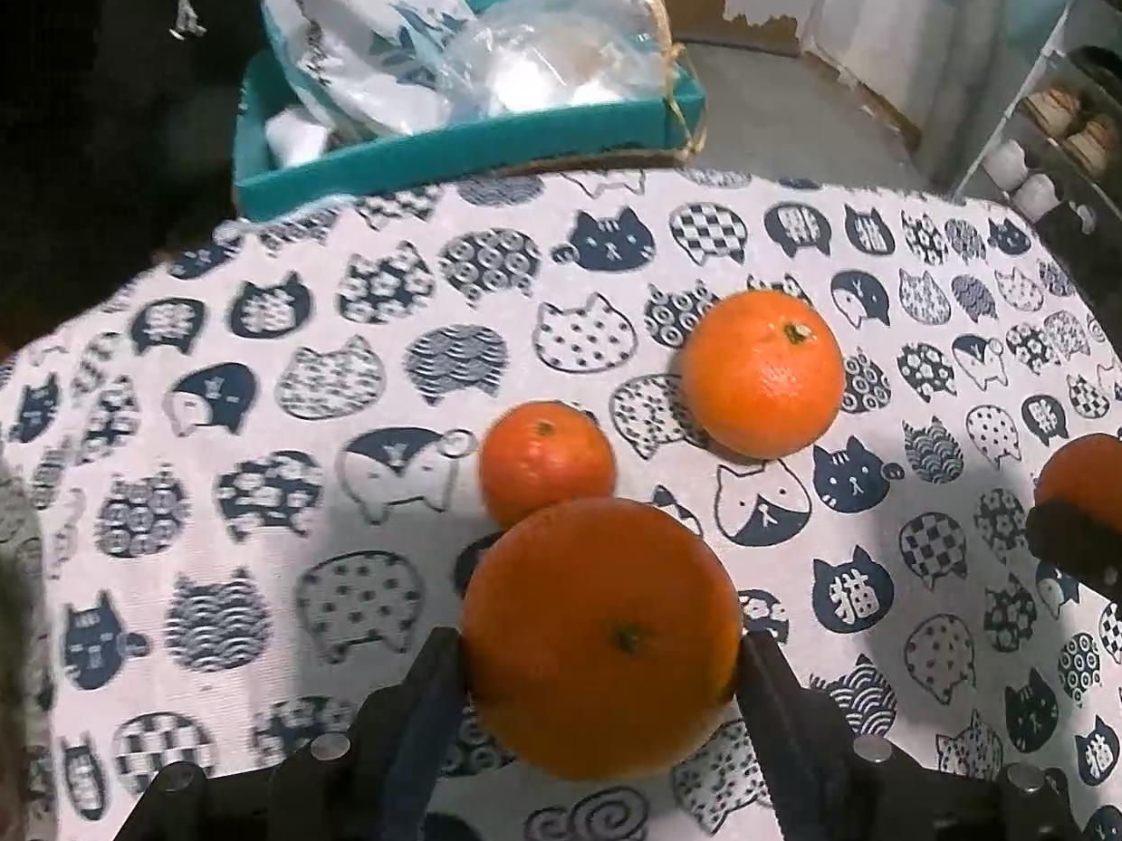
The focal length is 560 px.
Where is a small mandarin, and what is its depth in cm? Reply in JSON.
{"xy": [546, 460], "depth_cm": 16.0}
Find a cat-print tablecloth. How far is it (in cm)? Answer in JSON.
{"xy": [256, 426], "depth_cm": 18.1}
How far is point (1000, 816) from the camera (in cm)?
5.4
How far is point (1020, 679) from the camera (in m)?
0.19
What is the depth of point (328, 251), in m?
0.21
